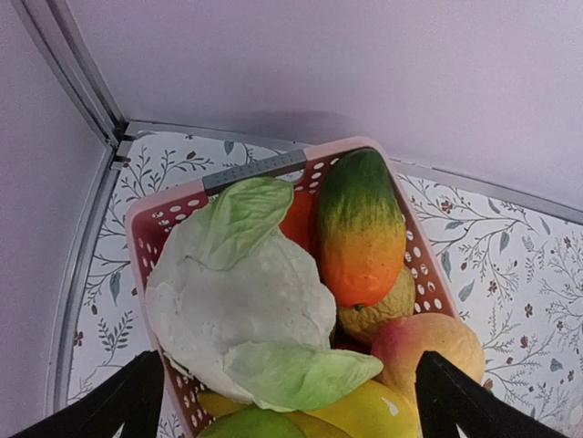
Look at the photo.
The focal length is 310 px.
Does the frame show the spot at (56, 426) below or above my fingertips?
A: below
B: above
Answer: A
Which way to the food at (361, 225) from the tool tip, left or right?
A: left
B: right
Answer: B
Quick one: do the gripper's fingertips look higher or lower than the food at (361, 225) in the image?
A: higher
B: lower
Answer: B
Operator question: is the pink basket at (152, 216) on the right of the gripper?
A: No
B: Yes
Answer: A
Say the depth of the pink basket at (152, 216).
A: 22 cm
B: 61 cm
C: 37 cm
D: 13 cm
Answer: A
